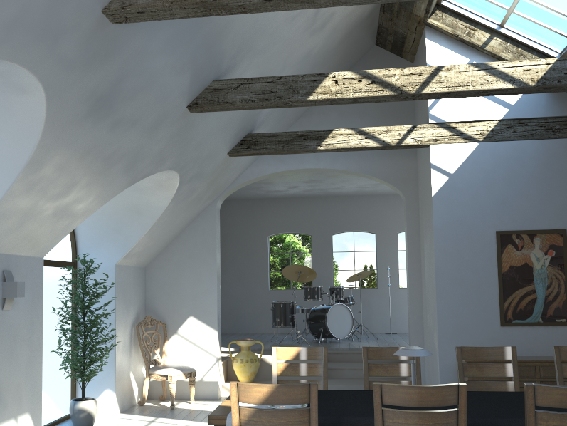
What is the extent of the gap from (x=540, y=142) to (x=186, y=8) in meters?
4.93

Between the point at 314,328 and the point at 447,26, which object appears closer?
the point at 447,26

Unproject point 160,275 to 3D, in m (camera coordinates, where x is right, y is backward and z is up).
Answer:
(-1.72, -8.72, -0.87)

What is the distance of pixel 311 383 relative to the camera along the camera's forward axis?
10.7 ft

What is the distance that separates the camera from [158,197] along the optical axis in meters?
7.27

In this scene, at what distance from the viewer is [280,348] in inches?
207

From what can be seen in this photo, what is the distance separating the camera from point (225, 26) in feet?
16.3

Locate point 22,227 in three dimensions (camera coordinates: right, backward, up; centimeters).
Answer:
(-209, -494, -12)

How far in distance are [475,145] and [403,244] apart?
6.57m

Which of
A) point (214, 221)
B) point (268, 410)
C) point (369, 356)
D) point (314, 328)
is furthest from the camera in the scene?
point (314, 328)

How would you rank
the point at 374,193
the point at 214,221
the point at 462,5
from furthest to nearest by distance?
the point at 374,193 > the point at 214,221 > the point at 462,5

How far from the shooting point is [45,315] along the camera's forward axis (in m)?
6.83

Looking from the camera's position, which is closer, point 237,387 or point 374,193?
point 237,387

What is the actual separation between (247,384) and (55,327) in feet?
14.8

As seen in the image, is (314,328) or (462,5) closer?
(462,5)

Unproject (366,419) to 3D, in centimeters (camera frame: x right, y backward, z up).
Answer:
(48, -364, -119)

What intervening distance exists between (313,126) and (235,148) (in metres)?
1.63

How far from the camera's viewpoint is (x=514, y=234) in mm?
7092

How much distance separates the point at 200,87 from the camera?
18.0ft

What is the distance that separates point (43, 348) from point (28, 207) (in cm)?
259

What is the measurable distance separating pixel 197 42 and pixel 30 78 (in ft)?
5.00

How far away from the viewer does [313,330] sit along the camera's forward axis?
37.5ft

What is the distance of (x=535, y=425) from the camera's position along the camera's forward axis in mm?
3162
